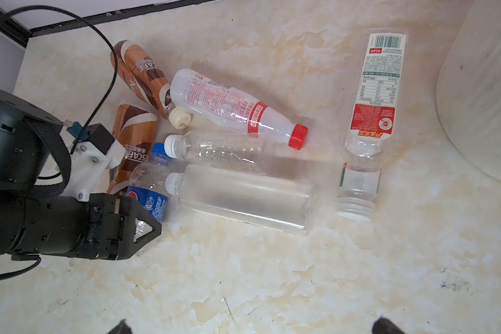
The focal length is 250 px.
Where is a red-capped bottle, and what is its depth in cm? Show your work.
Pixel: (234, 106)
Opposite edges: (171, 83), (305, 139)
Span in pixels = √((305 - 171)² + (139 - 83)²) = 145 px
True span ≈ 20.3 cm
Depth = focal length · true span / span in pixels = 250 · 20.3 / 145 = 35.0 cm
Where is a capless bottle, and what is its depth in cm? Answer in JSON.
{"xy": [374, 98], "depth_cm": 26.8}
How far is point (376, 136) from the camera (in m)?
0.260
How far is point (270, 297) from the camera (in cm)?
31.8
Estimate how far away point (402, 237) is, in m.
0.288
